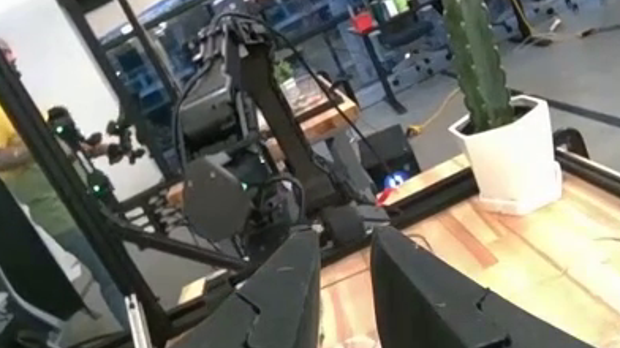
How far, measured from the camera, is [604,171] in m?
0.739

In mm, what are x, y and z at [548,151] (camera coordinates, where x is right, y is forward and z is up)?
(344, 744, 34)

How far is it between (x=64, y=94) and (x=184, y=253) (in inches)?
132.36

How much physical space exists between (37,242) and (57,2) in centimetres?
182.2

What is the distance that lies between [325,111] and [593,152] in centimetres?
140.4

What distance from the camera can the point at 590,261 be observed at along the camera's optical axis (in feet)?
2.023

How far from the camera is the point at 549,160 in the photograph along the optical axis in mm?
748

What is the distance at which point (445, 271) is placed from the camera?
0.083m

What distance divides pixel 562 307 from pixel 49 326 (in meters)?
2.070

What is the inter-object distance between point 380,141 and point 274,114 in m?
1.729

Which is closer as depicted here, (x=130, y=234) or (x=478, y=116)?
(x=478, y=116)

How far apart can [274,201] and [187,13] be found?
468.8cm

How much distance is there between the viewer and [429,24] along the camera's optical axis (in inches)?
178.78

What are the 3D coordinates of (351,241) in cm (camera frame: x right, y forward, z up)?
(7.2, 88.9, -11.5)

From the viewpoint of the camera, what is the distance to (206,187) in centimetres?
48.9

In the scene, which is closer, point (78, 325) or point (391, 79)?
point (78, 325)

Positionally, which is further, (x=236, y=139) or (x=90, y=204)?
(x=90, y=204)

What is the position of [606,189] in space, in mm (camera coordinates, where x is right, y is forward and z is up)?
(418, 725, -21)

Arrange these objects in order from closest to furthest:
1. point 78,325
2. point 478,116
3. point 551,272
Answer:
1. point 551,272
2. point 478,116
3. point 78,325

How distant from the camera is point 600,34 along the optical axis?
3.883m

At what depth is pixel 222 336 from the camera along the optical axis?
2.45 inches

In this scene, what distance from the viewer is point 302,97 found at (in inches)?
92.38

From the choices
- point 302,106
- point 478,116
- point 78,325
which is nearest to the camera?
point 478,116
